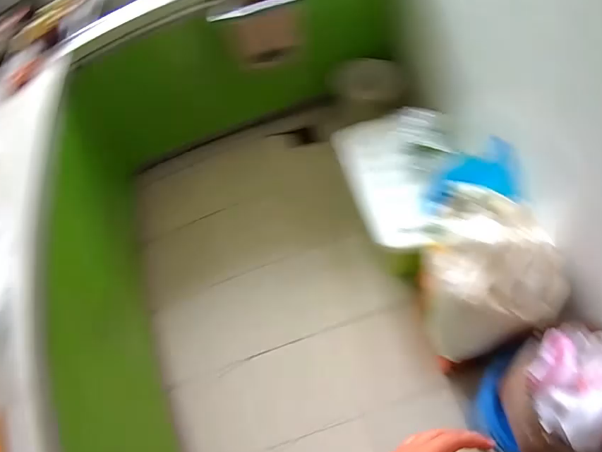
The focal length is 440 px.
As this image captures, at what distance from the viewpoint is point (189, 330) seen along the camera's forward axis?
143.0 centimetres

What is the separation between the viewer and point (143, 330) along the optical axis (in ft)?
4.687

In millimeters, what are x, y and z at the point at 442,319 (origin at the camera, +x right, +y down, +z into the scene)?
(314, 205, 910)

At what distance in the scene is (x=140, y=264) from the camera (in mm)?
1606

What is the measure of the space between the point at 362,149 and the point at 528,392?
86.5cm

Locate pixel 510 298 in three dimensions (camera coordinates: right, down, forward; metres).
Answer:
(0.402, 0.131, 0.759)

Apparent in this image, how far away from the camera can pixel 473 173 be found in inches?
40.26

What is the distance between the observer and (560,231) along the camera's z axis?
803 millimetres

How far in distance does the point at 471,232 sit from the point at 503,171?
0.944 ft

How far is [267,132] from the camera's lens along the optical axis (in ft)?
6.327

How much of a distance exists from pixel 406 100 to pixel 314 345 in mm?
905

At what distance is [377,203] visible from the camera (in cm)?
120.5

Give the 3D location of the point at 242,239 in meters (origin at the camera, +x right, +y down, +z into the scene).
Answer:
(-0.229, 0.047, 1.697)

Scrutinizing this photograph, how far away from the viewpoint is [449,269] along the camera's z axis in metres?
0.807

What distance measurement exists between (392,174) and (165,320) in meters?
0.914

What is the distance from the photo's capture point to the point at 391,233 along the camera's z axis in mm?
1157
